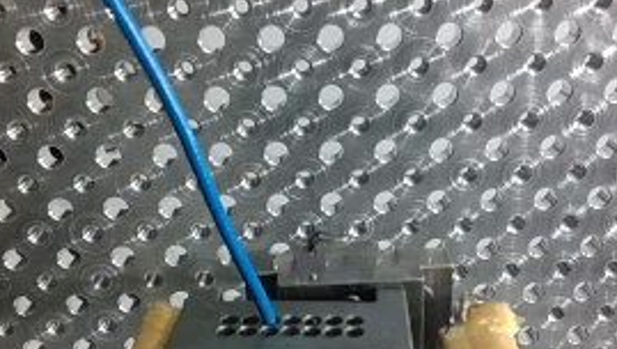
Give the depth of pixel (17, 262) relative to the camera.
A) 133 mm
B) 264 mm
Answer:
B
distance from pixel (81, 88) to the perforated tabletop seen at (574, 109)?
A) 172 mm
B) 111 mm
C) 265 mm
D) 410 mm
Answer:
A
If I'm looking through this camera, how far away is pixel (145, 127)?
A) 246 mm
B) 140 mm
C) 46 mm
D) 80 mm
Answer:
A
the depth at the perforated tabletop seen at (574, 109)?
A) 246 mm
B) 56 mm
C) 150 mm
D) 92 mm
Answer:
A
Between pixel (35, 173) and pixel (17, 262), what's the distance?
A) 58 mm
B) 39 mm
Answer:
B
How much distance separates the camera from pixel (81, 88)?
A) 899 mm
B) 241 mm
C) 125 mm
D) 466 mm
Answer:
B
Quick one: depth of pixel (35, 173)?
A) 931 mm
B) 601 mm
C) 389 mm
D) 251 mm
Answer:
D
